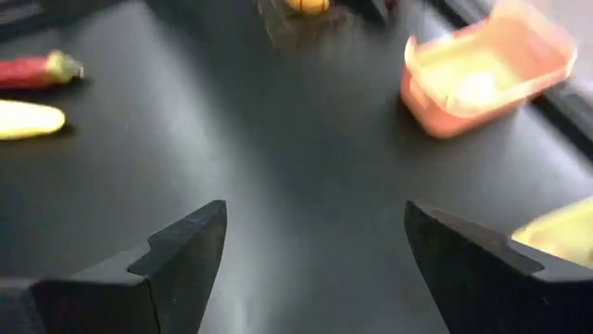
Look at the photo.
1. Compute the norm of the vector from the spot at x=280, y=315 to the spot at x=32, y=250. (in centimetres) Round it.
roughly 26 cm
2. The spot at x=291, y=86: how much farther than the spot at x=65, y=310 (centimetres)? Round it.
roughly 33 cm
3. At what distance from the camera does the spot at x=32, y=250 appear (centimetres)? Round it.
roughly 30 cm
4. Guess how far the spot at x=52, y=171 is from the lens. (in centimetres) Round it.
roughly 34 cm
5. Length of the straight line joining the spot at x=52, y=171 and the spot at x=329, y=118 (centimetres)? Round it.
roughly 32 cm
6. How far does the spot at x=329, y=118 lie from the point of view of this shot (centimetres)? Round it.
roughly 35 cm
